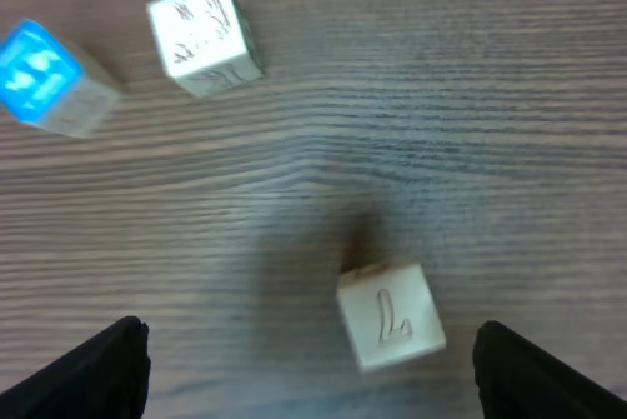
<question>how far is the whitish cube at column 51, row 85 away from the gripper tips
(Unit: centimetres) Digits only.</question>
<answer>13.5</answer>
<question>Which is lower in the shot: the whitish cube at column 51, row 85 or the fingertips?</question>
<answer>the fingertips</answer>
